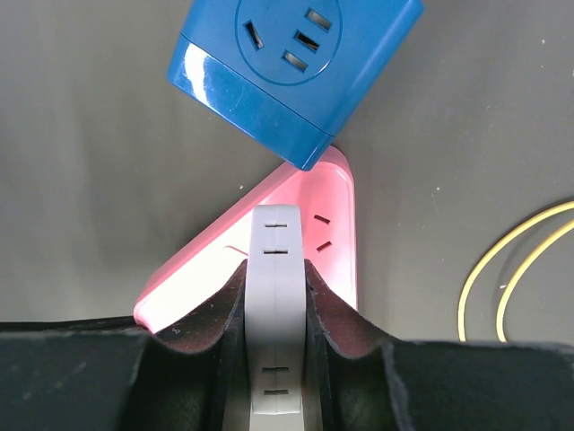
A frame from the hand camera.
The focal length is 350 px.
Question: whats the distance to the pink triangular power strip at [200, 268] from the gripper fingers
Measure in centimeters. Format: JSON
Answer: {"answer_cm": 4.2}

